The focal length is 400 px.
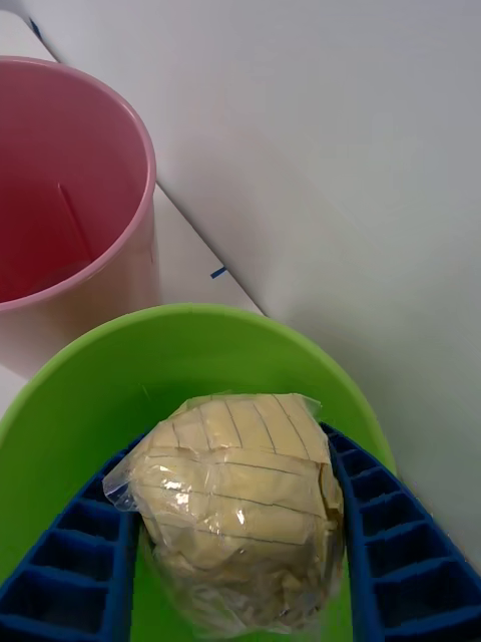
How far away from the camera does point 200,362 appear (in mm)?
223

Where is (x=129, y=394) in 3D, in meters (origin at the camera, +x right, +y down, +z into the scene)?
(-0.063, 0.041, 0.232)

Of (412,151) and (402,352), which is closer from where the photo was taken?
(412,151)

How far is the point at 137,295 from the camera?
9.67 inches

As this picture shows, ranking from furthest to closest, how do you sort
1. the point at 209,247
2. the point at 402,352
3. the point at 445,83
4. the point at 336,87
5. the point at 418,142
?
the point at 209,247
the point at 402,352
the point at 336,87
the point at 418,142
the point at 445,83

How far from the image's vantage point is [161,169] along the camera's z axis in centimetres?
45.7

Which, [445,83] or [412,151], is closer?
[445,83]

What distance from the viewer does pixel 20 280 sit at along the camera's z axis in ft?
1.159

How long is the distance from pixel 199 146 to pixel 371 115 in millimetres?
198

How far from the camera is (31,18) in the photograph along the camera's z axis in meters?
0.555

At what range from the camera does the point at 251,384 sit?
22.9cm

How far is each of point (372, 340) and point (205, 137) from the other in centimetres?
22.5

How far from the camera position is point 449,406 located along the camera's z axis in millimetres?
275

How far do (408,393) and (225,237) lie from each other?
23.4 centimetres

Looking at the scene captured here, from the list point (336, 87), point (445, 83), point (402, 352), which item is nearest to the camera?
point (445, 83)

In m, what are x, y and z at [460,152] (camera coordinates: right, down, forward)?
(0.102, -0.078, 0.177)

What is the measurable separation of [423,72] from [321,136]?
7.5cm

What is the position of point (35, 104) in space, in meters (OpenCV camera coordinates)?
(-0.126, -0.138, 0.245)

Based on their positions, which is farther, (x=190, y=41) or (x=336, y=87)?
(x=190, y=41)

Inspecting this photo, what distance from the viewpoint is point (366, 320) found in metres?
0.300

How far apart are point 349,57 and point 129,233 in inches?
5.56

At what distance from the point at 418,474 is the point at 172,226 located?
1.191 feet

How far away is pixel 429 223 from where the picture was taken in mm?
211
